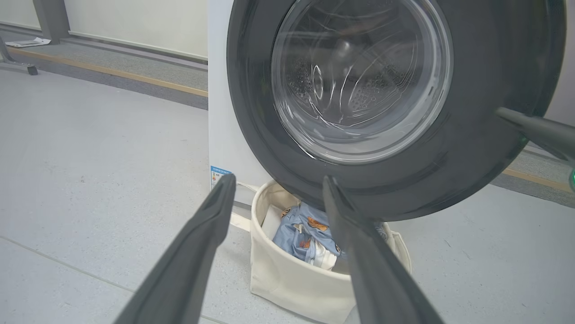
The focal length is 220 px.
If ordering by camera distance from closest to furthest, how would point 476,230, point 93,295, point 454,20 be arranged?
point 454,20
point 93,295
point 476,230

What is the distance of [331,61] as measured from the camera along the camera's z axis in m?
0.470

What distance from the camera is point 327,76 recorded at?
488 mm

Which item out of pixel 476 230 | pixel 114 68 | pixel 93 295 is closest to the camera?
pixel 93 295

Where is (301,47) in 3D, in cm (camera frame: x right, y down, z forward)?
(3.1, -22.9, 46.0)

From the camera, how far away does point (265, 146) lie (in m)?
0.523

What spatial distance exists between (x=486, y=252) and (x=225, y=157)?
968 mm

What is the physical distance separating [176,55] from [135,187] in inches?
47.15

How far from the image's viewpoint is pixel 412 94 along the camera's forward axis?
1.481 feet

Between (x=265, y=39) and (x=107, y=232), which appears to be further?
(x=107, y=232)

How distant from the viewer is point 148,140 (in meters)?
1.021

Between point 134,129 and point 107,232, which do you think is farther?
point 134,129

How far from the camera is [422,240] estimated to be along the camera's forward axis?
2.501 ft

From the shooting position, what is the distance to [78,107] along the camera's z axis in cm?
116.1

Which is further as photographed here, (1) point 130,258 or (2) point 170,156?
(2) point 170,156

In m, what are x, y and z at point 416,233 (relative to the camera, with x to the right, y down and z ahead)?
(0.463, 0.276, 0.784)

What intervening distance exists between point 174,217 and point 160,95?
3.514 feet

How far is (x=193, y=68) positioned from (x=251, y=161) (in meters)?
1.268

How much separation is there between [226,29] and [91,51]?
1800 millimetres

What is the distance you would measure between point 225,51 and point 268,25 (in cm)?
12.0

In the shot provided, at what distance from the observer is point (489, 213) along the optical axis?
945 millimetres

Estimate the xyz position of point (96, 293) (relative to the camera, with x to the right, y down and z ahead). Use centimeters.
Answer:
(-43.6, 31.1, 48.1)

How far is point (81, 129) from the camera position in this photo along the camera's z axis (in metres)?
0.999
